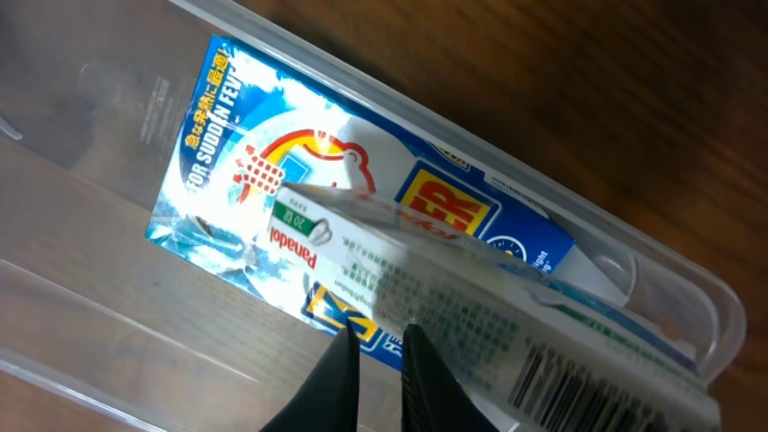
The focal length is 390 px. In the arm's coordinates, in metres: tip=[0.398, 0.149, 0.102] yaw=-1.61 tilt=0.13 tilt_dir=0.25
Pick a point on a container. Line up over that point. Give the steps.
Container: at (100, 70)
Spot straight below the gripper: (381, 332)
Error right in the image ~ -0.142 m
Error up in the image ~ 0.072 m
Image right, in the arm's axes = (cos(yaw), sin(yaw)) = (cos(-1.61), sin(-1.61)) = (-0.039, -0.999)
Image up, in the arm's axes = (-sin(yaw), cos(yaw)) = (0.999, -0.039)
Move = error right * image right + error up * image up = -0.142 * (-0.039, -0.999) + 0.072 * (0.999, -0.039) = (0.077, 0.139) m
Goal = tip + move = (0.398, 0.149) + (0.077, 0.139) = (0.475, 0.288) m
Length of the move = sqrt(0.077**2 + 0.139**2) = 0.159 m
Lined up before moving (within 0.02 m)? 0.159 >= 0.02, so no
